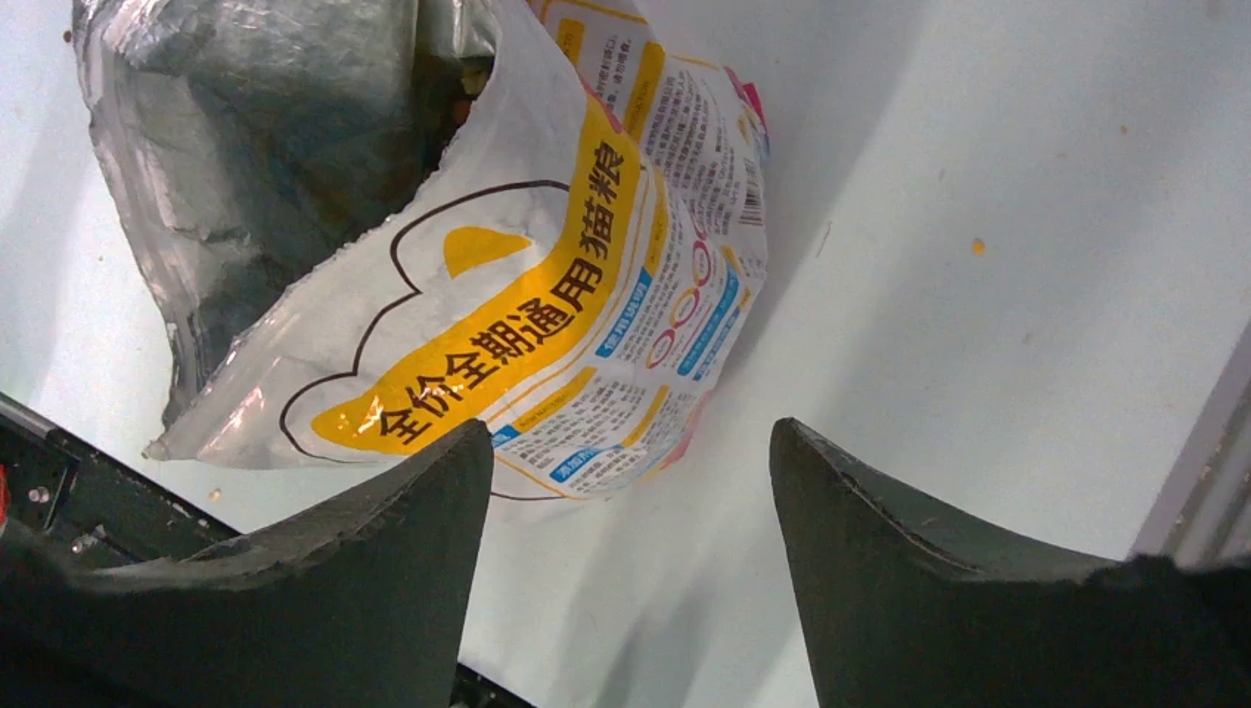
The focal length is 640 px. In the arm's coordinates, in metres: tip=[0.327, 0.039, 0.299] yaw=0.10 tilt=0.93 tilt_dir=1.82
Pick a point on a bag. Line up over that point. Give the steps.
Bag: at (487, 280)
Where the gripper would land: (701, 400)
Offset right in the image ≈ -0.043 m
Offset up in the image ≈ 0.041 m
Image right, in the arm's axes = (cos(yaw), sin(yaw)) = (cos(0.10), sin(0.10)) = (0.995, 0.100)
Image up, in the arm's axes = (-sin(yaw), cos(yaw)) = (-0.100, 0.995)
Move = offset right × image right + offset up × image up = -0.043 × (0.995, 0.100) + 0.041 × (-0.100, 0.995) = (-0.047, 0.036) m
Target = tip + move = (0.327, 0.039) + (-0.047, 0.036) = (0.280, 0.075) m
Length of the move = √((-0.047)² + 0.036²) = 0.059 m
Lined up before the move (within 0.02 m)? 0.059 ≥ 0.02, so no
